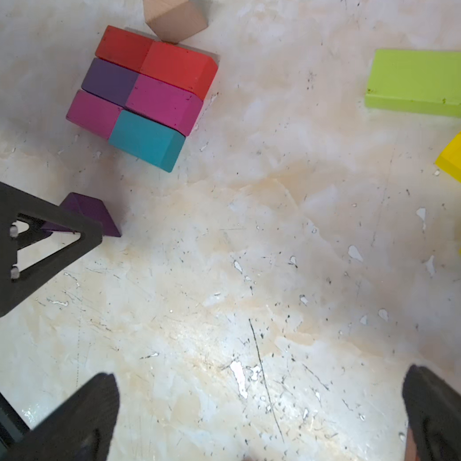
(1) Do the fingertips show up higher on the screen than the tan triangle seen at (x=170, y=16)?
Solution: No
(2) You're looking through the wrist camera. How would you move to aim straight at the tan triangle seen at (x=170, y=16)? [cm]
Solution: Left by 7.2 centimetres / up by 11.4 centimetres
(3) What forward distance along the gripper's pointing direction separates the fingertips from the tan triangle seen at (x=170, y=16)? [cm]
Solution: 21.3 centimetres
